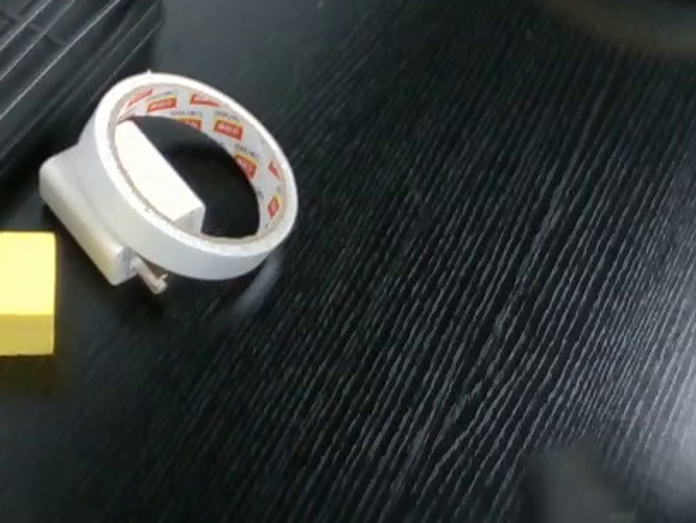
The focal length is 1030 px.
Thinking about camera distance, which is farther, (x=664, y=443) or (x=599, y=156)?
(x=599, y=156)

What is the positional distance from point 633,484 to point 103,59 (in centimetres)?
30.3

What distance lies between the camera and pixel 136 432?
15.75 inches

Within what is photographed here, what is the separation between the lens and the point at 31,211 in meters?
0.440

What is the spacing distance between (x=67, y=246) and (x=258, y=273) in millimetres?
82

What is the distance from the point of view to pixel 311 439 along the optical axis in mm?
414

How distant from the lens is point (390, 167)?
0.499 meters

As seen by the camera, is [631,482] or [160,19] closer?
[631,482]

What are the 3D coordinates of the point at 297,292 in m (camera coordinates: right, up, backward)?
(-0.022, -0.013, -0.448)

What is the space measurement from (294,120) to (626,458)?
216 millimetres

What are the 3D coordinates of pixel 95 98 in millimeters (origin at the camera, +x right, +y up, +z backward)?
(-117, 75, -475)

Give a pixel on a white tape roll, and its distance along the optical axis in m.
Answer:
[268, 192], 0.457 m

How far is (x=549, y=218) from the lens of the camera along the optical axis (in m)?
0.503

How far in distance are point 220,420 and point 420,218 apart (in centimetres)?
14.2

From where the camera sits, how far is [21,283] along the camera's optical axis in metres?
0.386

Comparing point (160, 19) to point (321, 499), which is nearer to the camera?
point (321, 499)

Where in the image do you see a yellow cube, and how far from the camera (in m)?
(4, 290), 0.383 m

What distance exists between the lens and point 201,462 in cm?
40.0

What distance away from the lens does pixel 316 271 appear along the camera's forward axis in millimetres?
456
